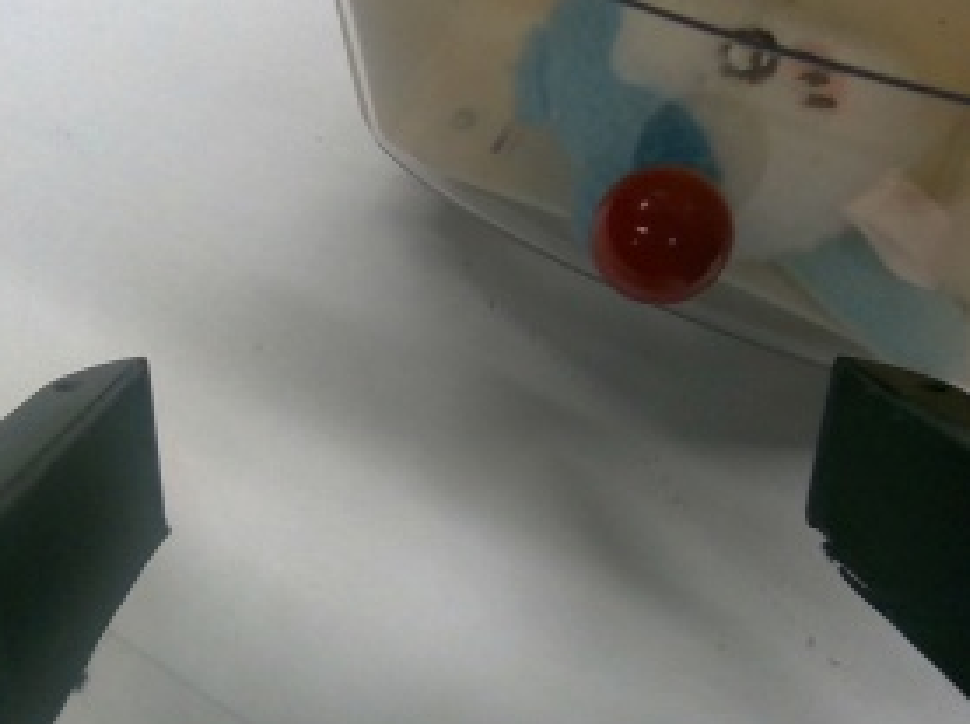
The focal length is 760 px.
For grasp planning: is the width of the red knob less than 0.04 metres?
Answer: Yep.
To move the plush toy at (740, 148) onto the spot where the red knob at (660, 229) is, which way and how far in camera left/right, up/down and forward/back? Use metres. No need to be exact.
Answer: Left by 0.02 metres, down by 0.01 metres and back by 0.02 metres.
